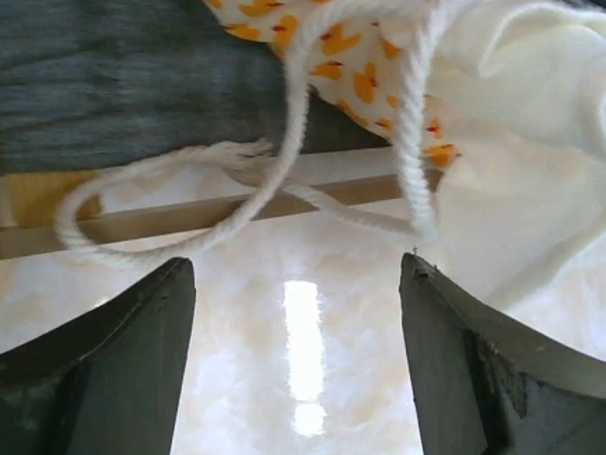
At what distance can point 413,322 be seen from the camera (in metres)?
0.130

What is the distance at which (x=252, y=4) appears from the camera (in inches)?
7.74

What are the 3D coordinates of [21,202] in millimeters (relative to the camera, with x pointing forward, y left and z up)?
(199, 104, 9)

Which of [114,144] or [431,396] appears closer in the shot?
[431,396]

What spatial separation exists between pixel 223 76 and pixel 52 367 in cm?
18.5

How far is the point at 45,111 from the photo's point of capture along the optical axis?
0.201 metres

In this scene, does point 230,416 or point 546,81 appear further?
point 230,416

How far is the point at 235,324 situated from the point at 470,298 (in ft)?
0.743

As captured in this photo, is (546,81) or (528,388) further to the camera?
(546,81)

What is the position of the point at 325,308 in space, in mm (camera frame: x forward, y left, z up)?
(344, -14, -50)

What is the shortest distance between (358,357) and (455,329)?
269 mm

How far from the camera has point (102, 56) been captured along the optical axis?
212 mm

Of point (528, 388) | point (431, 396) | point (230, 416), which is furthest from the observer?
point (230, 416)

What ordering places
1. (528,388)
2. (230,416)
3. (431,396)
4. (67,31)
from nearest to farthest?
(528,388), (431,396), (67,31), (230,416)

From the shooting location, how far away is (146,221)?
0.201 metres

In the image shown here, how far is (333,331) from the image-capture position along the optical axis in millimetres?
347

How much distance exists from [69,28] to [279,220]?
16.2cm

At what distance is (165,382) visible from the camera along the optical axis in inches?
4.65

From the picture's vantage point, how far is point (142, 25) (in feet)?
0.727

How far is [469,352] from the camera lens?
88 millimetres

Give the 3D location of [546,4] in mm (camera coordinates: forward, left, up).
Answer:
(120, -54, 50)

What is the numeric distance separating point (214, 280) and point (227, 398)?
69 mm

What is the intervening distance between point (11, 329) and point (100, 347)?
0.731 ft
